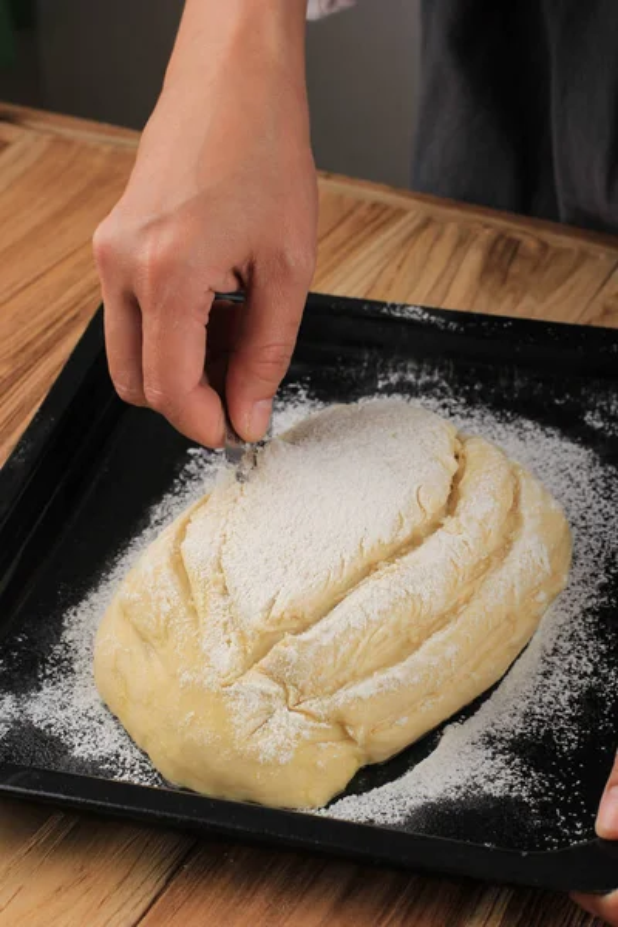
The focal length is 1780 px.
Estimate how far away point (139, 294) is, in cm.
84.0
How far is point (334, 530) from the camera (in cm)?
90.2
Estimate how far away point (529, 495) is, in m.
0.955
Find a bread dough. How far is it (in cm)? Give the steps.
Position in the image: (331, 604)
Opposite edges: (127, 730), (535, 479)
Span in the image = √((535 - 127)² + (730 - 479)²) = 479 px
Real span ≈ 24.0 cm
Distance = focal length · real span / span in the image = 1780 · 24.0 / 479 = 89.2 cm
